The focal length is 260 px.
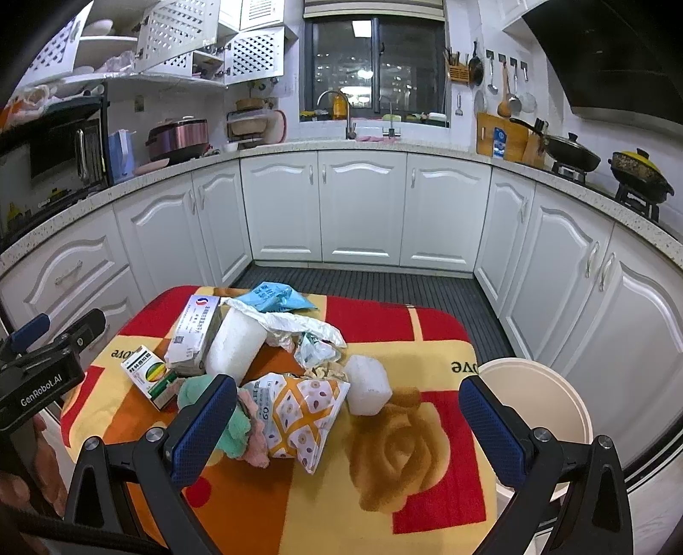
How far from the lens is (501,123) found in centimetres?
107.2

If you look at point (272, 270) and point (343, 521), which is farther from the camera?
point (272, 270)

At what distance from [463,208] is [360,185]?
22.42 inches

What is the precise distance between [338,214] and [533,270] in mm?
1012

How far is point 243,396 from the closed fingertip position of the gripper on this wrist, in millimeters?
119

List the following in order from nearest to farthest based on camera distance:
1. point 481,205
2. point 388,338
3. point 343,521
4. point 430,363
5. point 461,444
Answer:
point 343,521 < point 461,444 < point 430,363 < point 388,338 < point 481,205

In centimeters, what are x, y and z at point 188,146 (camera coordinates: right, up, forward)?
(-71.9, 72.7, 90.4)

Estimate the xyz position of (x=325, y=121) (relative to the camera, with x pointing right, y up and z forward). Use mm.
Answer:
(-131, 1269, 1519)

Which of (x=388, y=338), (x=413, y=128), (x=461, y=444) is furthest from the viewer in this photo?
(x=413, y=128)

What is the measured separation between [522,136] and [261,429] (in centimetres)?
185.1

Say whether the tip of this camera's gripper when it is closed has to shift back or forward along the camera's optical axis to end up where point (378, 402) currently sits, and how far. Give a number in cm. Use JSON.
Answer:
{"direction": "forward", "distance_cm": 11.0}

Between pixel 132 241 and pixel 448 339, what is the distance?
3.010ft

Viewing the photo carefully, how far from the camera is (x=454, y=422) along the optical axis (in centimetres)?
24.1

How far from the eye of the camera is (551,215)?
25.78 inches

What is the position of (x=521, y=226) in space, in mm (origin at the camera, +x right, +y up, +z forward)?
(733, 321, 879)

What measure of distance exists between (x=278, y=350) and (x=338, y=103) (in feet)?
5.881

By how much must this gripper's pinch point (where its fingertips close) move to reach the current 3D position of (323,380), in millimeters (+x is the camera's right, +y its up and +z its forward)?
(-19, -32, 100)

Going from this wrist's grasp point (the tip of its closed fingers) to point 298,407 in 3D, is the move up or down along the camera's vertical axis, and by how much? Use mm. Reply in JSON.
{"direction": "down", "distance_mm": 48}

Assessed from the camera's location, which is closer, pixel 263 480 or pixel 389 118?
pixel 263 480

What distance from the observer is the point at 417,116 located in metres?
1.459

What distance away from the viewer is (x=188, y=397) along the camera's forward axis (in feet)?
0.677

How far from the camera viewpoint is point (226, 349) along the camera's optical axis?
0.859 feet

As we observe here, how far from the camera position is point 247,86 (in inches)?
53.66

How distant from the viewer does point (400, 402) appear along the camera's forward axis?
268 millimetres

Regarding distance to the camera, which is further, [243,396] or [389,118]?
[389,118]

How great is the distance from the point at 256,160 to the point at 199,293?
3.658 ft

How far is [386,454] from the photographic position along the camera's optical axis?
0.719ft
